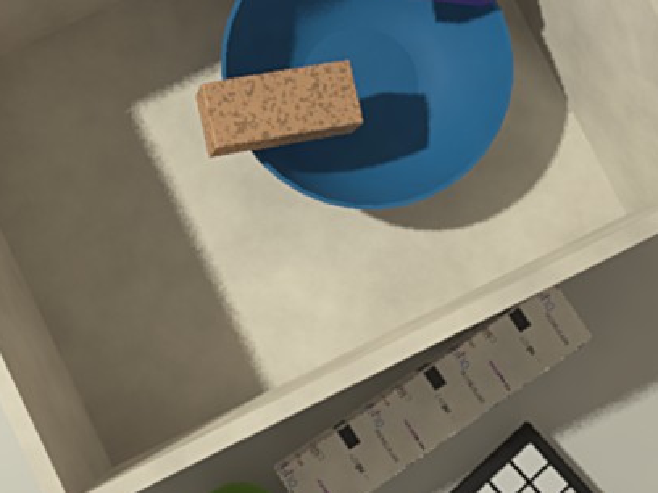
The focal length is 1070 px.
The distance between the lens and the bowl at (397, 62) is 72.2 cm.
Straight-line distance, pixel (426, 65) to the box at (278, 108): 13.4 cm.
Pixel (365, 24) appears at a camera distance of 72.3 cm.
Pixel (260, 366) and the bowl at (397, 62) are 22.4 cm apart.
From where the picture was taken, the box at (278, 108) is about 63.7 cm away.
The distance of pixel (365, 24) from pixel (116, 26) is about 16.8 cm.
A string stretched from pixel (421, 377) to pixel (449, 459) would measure 7.2 cm.
